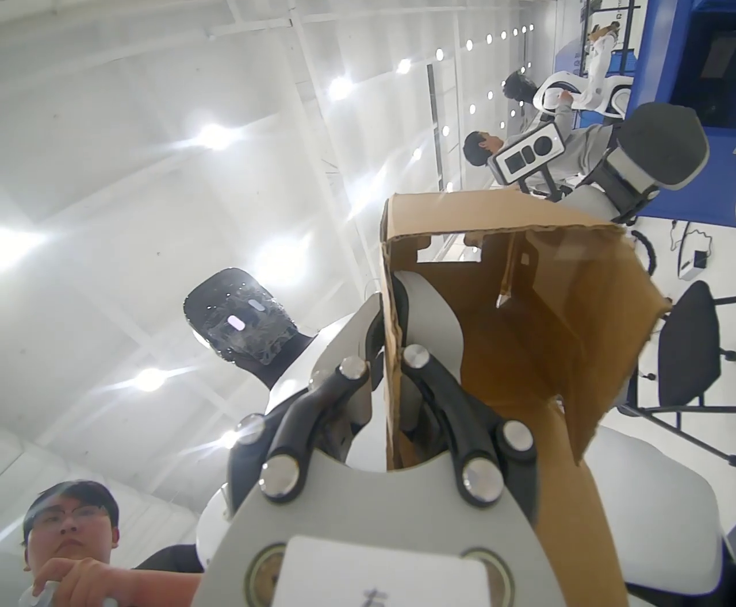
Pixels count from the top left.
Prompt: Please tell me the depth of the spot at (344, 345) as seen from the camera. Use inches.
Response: roughly 3.9 inches

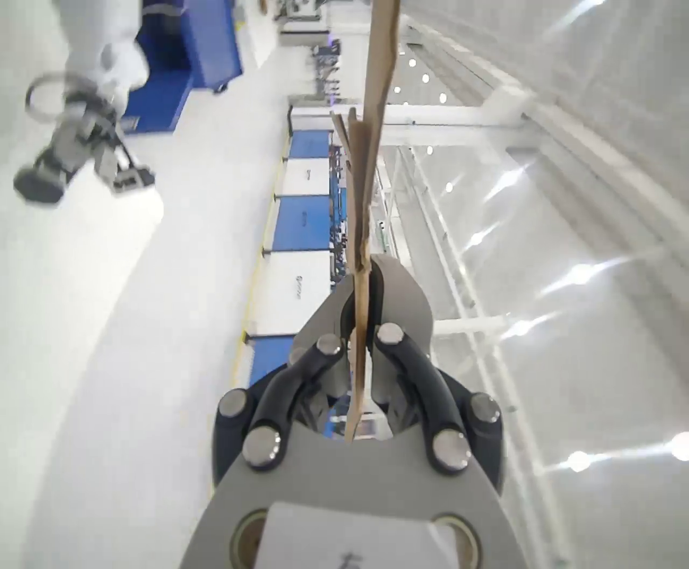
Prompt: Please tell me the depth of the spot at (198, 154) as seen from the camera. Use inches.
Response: roughly 94.0 inches

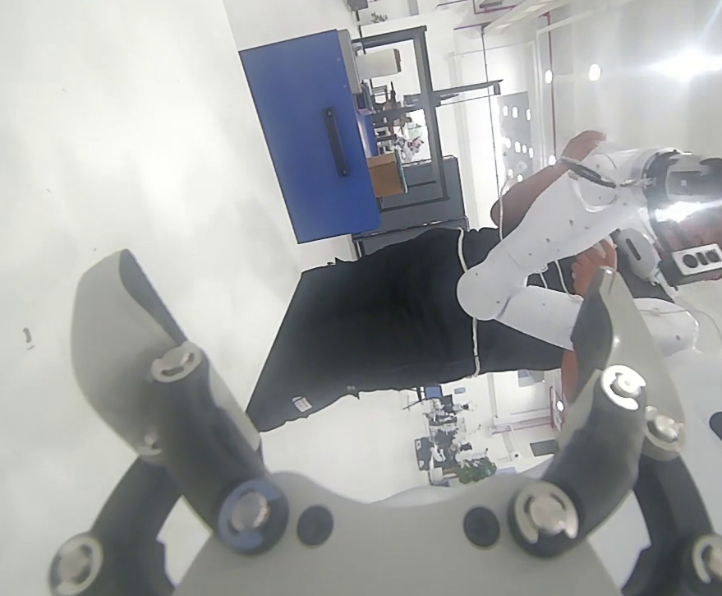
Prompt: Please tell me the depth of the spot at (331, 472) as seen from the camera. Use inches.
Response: roughly 111.9 inches

